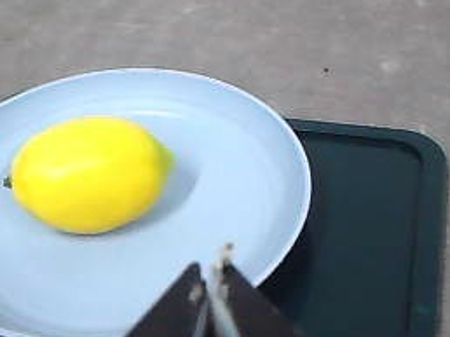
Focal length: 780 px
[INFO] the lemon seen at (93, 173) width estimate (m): 0.065
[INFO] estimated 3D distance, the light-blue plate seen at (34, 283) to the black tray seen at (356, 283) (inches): 6.0
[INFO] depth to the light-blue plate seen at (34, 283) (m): 0.373
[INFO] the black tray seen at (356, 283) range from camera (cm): 36.9
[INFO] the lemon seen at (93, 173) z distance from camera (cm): 36.3
